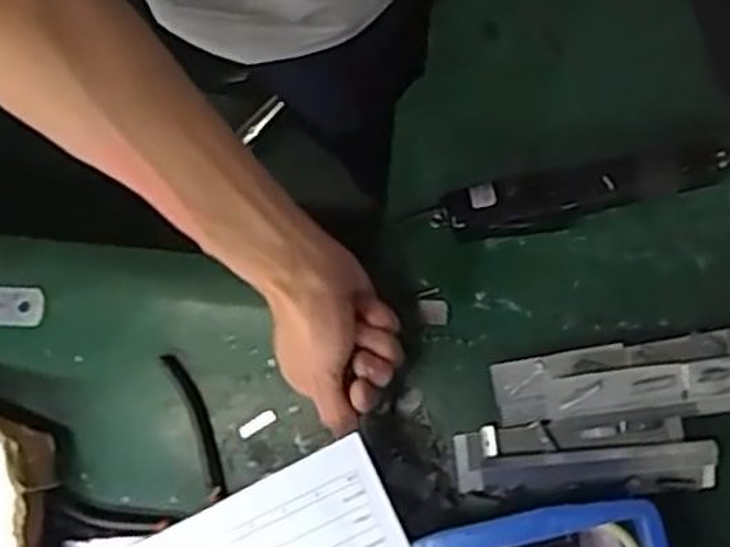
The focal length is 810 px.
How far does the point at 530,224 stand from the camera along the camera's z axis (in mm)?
565

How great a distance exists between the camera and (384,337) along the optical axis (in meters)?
0.540

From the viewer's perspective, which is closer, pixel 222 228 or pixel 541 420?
pixel 222 228

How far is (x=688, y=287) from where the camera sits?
0.566 m

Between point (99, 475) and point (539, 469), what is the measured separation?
0.305m

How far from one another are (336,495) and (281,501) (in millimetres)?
33

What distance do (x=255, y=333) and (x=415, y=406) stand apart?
126 millimetres

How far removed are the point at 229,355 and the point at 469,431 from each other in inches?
7.12

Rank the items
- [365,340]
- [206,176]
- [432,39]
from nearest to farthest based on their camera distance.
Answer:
[206,176]
[365,340]
[432,39]

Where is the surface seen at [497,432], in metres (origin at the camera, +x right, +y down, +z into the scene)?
(0.094, 0.110, 0.572)

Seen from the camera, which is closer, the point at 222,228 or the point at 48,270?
the point at 222,228

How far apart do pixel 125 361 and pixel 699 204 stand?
0.427m

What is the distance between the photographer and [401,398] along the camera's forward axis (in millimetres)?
592

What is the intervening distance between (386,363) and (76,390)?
23.6 centimetres

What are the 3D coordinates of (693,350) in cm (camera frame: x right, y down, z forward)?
(23.0, 5.5, 54.6)

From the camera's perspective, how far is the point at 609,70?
0.588m

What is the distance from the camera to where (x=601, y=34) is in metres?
0.590

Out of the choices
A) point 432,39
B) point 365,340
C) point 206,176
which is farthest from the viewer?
point 432,39

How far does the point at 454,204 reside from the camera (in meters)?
0.570

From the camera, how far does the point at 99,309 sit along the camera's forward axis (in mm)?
638

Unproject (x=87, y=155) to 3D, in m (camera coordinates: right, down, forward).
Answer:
(-0.143, -0.064, 0.468)

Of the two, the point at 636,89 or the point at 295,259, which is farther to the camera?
the point at 636,89

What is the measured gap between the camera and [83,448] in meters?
0.633
